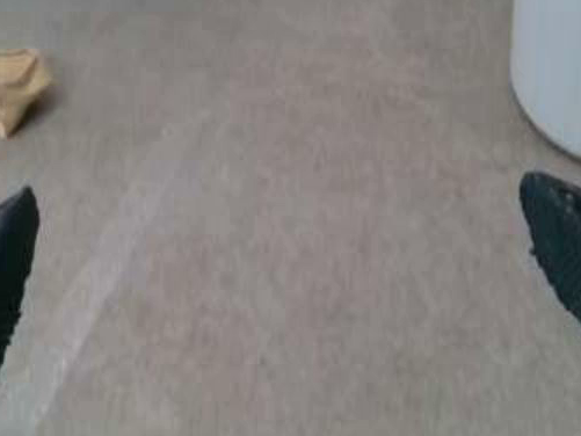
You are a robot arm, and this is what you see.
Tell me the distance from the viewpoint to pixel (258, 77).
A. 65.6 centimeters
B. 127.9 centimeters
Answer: A
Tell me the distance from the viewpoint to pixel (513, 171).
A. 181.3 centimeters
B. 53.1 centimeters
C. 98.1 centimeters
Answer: B
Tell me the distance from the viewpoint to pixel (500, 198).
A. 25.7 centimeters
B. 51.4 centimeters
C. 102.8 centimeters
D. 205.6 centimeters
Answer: B
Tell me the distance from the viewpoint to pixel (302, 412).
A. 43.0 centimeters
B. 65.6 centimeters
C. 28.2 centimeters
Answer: A
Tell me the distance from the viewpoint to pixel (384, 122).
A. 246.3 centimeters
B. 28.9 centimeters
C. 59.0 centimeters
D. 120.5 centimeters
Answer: C
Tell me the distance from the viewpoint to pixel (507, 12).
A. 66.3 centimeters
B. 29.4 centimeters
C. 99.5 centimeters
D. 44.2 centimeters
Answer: A
